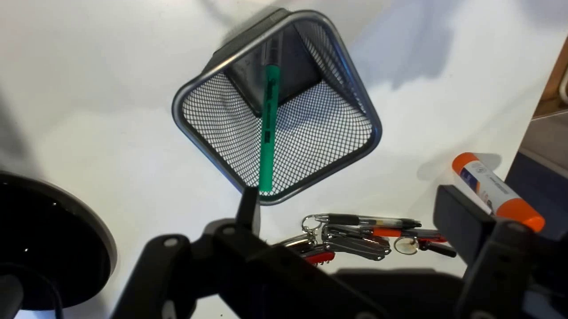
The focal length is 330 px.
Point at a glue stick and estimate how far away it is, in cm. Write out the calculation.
Pixel: (507, 205)
Edge pixels: (487, 205), (506, 185)
Span in pixels = sqrt((506 - 487)**2 + (205 - 185)**2) = 28 px
Physical span ~ 2.6 cm
Depth = focal length * physical span / span in pixels = 330 * 2.6 / 28 = 30.6 cm
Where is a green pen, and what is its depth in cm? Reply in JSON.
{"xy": [269, 53], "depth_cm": 24.8}
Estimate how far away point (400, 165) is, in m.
0.358
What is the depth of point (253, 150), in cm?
25.8
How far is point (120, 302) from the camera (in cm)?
8.4
